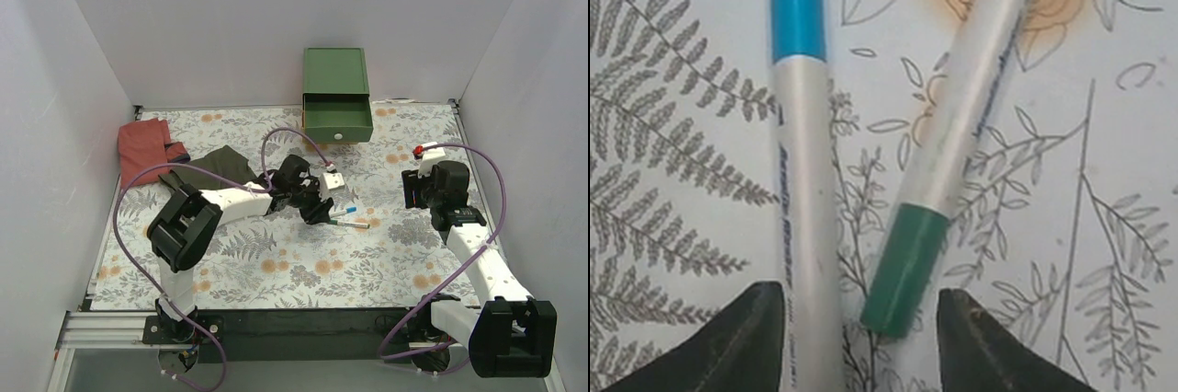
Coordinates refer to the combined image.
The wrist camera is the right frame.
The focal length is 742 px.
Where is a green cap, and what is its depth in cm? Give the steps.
Pixel: (907, 268)
Edge pixels: (880, 333), (928, 210)
Size in the image = sqrt((928 - 880)^2 + (333 - 210)^2) = 132 px
True size ≈ 3.0 cm
Depth = focal length * true size / size in the image = 742 * 3.0 / 132 = 16.9 cm
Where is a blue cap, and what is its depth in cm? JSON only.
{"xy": [798, 8], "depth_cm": 17.1}
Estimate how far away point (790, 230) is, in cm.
17.1
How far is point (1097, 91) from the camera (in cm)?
18.5
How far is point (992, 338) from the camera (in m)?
0.111
